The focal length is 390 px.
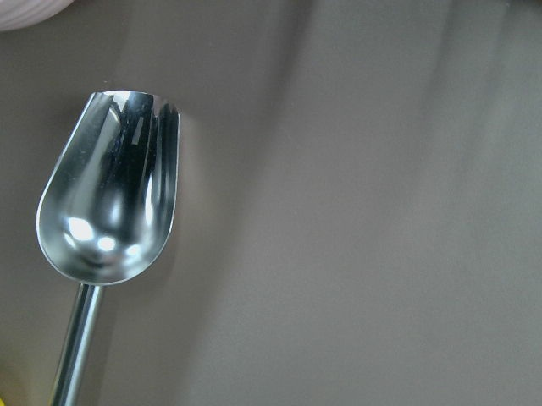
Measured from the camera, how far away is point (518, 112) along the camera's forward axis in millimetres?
294

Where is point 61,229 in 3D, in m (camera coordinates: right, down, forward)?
(-0.152, 0.020, 0.282)

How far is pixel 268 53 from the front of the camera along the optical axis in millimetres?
301

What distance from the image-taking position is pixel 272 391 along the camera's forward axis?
321 mm

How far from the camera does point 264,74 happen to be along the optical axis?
0.302 metres

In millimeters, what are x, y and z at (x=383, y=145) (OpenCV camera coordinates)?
(85, -44, 301)

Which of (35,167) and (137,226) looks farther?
(35,167)

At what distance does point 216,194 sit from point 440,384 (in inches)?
9.28

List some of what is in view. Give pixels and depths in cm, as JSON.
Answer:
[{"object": "metal scoop", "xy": [109, 203], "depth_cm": 29.1}]

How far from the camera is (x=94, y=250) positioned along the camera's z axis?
0.291 meters

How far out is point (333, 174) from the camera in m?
0.305

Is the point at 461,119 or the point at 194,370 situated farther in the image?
the point at 194,370

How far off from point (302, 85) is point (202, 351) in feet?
0.749

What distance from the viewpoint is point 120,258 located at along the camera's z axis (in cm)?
29.3

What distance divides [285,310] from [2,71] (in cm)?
29.9

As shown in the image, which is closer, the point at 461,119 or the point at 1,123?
the point at 461,119

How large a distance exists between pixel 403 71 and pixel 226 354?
0.866 ft

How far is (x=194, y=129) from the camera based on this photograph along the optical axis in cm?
30.9
